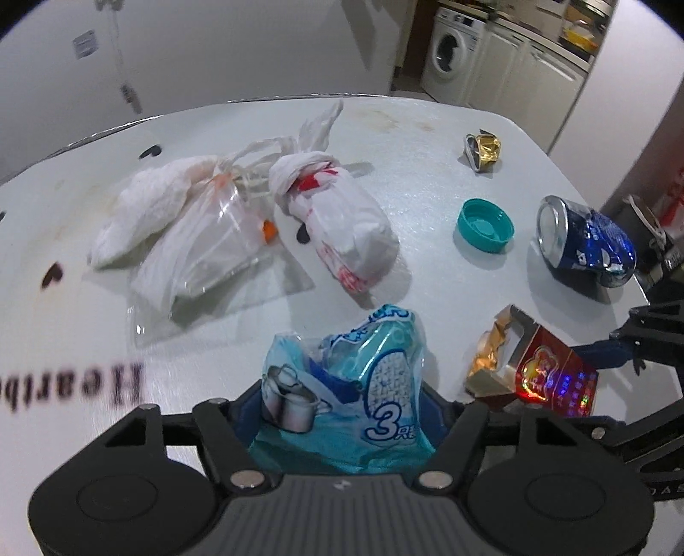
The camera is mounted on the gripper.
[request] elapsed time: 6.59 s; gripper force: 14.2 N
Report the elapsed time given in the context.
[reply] 6.59 s
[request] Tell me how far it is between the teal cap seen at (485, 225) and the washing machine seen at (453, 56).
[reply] around 232.2 centimeters
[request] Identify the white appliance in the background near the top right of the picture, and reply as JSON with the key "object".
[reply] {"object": "washing machine"}
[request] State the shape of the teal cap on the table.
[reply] The teal cap is round.
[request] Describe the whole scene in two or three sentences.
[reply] A black gripper reaches over a pale table scattered with litter, including crumpled plastic bags, a wrapper, a small box, a bottle cap and a can. Another black robotic part enters from the right. Behind the table are a pale wall and a washing machine beside white cabinets.
